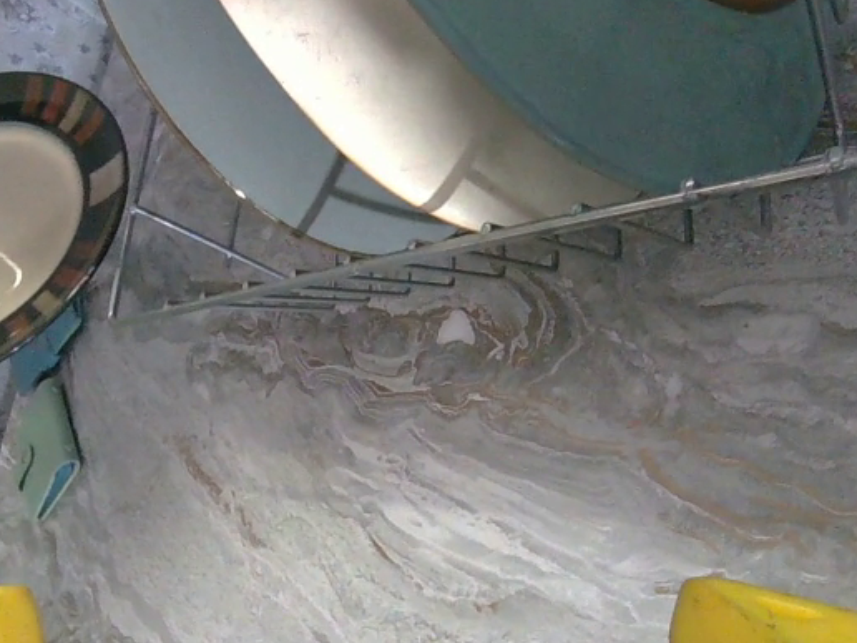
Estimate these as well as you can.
Operator: Which side edge of the image, left or right, would the striped plate at x=44, y=108 reach if pushed sideways along the longest route out?
[A] right
[B] left
Robot: A
Operator: From which side should air be blown at the striped plate at x=44, y=108 to move it toward the photo's middle, left or right?
[A] right
[B] left
Robot: B
